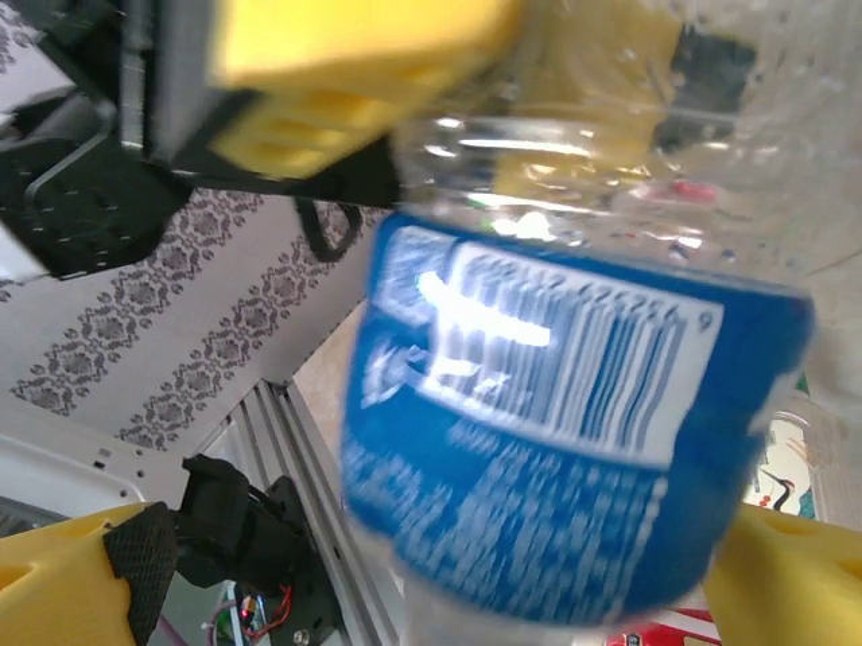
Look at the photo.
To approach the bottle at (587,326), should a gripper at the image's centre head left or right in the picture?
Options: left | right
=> right
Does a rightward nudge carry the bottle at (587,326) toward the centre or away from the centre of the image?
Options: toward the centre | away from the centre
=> away from the centre
